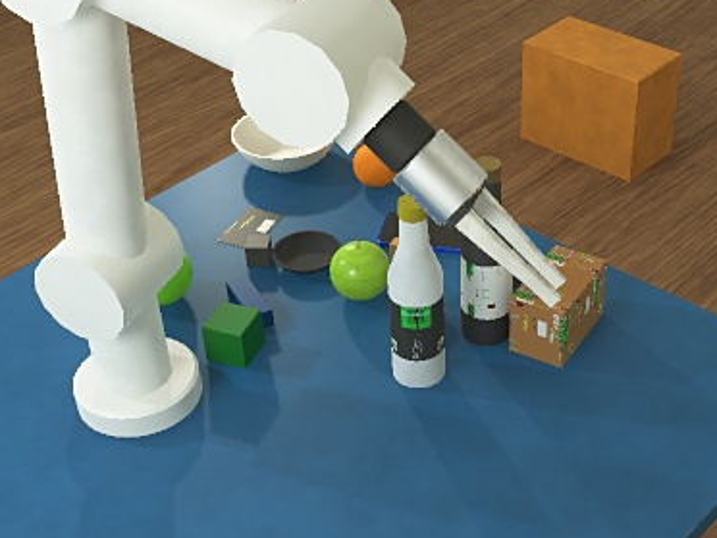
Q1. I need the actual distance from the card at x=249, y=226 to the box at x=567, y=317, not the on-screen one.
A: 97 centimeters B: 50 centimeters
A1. B: 50 centimeters

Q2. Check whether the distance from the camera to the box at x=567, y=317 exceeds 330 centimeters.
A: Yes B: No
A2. B: No

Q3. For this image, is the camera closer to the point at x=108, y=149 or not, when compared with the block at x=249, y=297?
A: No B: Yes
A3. B: Yes

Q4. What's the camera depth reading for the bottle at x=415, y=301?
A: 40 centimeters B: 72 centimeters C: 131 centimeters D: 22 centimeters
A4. C: 131 centimeters

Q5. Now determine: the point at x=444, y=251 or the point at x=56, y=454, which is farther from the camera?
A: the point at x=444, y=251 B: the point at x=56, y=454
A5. A: the point at x=444, y=251

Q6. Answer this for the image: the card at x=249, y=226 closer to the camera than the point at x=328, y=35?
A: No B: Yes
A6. A: No

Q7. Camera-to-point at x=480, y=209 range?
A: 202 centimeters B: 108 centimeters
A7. B: 108 centimeters

